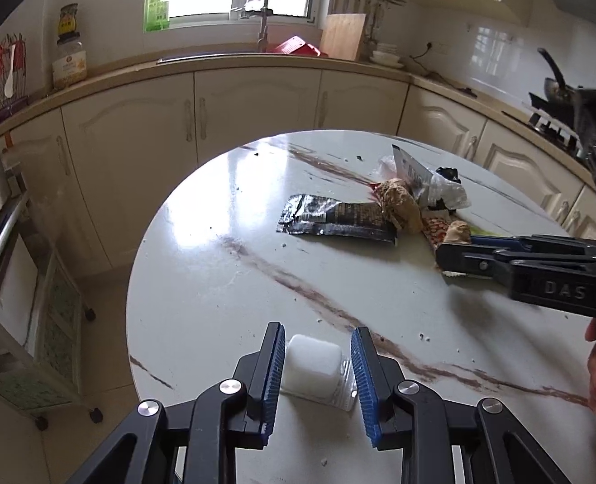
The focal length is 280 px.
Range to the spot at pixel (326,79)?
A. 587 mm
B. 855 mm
B. 855 mm
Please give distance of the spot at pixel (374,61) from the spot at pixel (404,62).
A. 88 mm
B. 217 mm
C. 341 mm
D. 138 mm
B. 217 mm
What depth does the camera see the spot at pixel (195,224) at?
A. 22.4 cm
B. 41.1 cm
A. 22.4 cm
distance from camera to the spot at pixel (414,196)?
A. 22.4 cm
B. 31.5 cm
A. 22.4 cm
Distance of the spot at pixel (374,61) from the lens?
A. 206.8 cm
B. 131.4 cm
B. 131.4 cm
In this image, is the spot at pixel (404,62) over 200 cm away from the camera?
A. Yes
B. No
B. No
